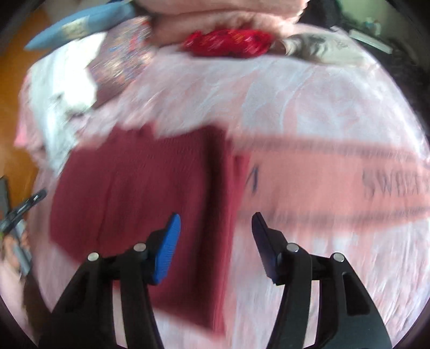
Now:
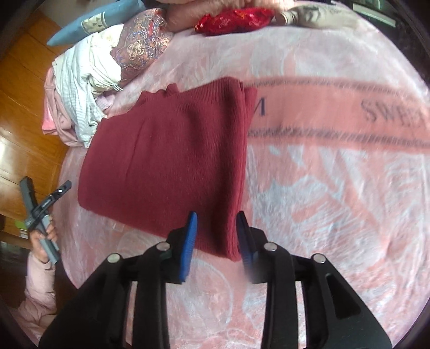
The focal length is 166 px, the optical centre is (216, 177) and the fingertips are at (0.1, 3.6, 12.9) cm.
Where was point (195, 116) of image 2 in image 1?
[174, 173]
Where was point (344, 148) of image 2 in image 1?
[337, 234]
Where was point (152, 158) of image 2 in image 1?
[127, 212]
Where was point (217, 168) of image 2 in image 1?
[199, 244]
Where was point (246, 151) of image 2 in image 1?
[232, 239]
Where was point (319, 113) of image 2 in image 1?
[319, 191]
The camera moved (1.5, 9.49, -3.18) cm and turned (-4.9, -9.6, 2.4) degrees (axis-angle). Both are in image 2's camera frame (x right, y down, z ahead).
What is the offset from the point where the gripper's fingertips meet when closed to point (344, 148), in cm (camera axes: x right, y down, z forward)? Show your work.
Match in image 1: (337, 234)
Lens distortion: too large to triangulate
Estimated depth ~ 17.4 cm
Right of the camera ~ 17.6 cm
Down from the camera ~ -3.9 cm
From the fingertips = (right, down, depth) - fingertips = (17.6, -3.9, 17.4) - (0.1, 3.6, 12.9) = (17.5, -7.5, 4.5) cm
Would the fingertips close on that exact spot? no
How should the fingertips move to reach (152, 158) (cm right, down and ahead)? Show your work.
Match in image 1: (127, 212)
Lens distortion: too large to triangulate
Estimated depth ~ 26.8 cm
Right of the camera ~ -11.0 cm
Down from the camera ~ -3.2 cm
From the fingertips = (right, down, depth) - fingertips = (-11.0, -3.2, 26.8) - (0.1, 3.6, 12.9) = (-11.1, -6.8, 13.9) cm
Would the fingertips close on that exact spot? no
